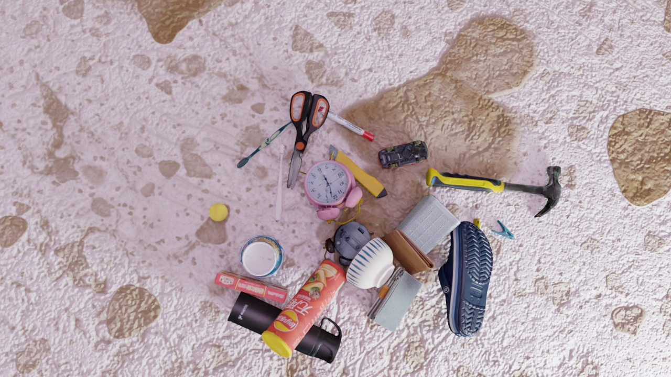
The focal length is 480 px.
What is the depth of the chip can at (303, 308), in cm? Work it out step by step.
Opposite edges: (336, 263), (271, 350)
Real size across the line of sight ≈ 22.7 cm
Size in pixels = sqrt((336 - 271)^2 + (350 - 263)^2) = 109 px
Depth = focal length * real size / size in pixels = 480 * 22.7 / 109 = 100.0 cm
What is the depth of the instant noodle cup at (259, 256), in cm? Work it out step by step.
Opposite edges: (240, 256), (283, 256)
Real size across the line of sight ≈ 9.2 cm
Size in pixels = 283 - 240 = 43 px
Depth = focal length * real size / size in pixels = 480 * 9.2 / 43 = 102.7 cm
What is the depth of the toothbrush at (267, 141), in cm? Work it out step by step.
Opposite edges: (237, 167), (290, 121)
Real size across the line of sight ≈ 16.1 cm
Size in pixels = sqrt((290 - 237)^2 + (167 - 121)^2) = 70 px
Depth = focal length * real size / size in pixels = 480 * 16.1 / 70 = 110.4 cm
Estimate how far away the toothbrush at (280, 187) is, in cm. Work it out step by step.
Opposite edges: (283, 144), (277, 221)
Real size across the line of sight ≈ 17.6 cm
Size in pixels = sqrt((283 - 277)^2 + (221 - 144)^2) = 77 px
Depth = focal length * real size / size in pixels = 480 * 17.6 / 77 = 109.7 cm
